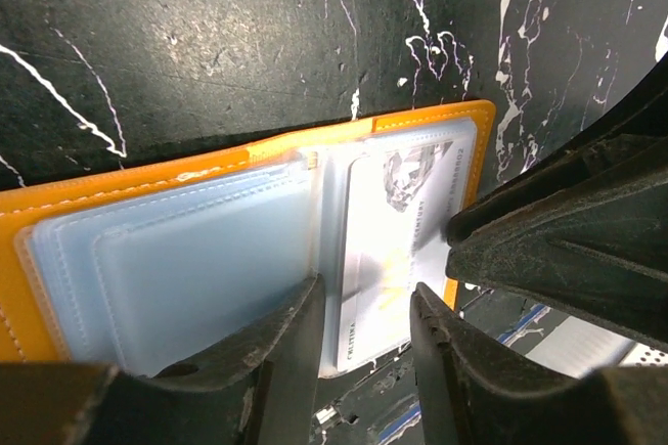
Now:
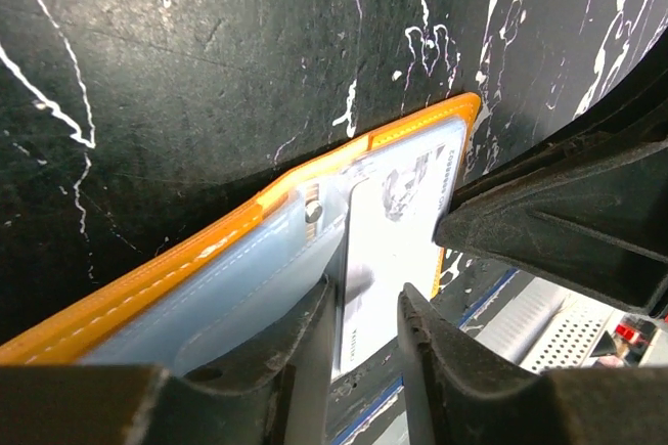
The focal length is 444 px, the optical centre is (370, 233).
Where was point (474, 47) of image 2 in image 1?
[488, 49]
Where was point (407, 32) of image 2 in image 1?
[408, 41]
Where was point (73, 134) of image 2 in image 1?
[108, 147]
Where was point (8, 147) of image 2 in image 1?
[62, 159]
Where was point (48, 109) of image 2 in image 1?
[89, 129]
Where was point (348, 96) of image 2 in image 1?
[352, 104]
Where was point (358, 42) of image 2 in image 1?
[356, 55]
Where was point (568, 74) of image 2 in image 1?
[618, 65]
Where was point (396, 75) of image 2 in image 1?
[401, 81]
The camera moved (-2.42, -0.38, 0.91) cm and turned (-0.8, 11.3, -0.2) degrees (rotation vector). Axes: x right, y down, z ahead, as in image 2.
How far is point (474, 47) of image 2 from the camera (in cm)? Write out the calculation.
Same point in image 1: (488, 49)
Lens distortion: small
Without the rotation = (488, 49) rotated by (0.8, -11.3, 0.2) degrees = (399, 48)
Disparity in x = 399 - 474 = -75 px
Pixels from centre = 399 - 370 = 29 px
Depth = (focal length * move right - pixels from centre * move ahead) / disparity = (444 * (-2.42) - 29 * 0.91) / (-75) = (-1074.48 - 26.39) / (-75) = -1100.87 / (-75) = 14.7 cm
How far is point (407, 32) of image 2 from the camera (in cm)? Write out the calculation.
Same point in image 1: (408, 41)
Lens distortion: small
Without the rotation = (408, 41) rotated by (0.8, -11.3, 0.2) degrees = (321, 33)
Disparity in x = 321 - 407 = -86 px
Pixels from centre = 321 - 370 = -49 px
Depth = (focal length * move right - pixels from centre * move ahead) / disparity = (444 * (-2.42) - (-49) * 0.91) / (-86) = (-1074.48 - (-44.59)) / (-86) = -1029.89 / (-86) = 12.0 cm
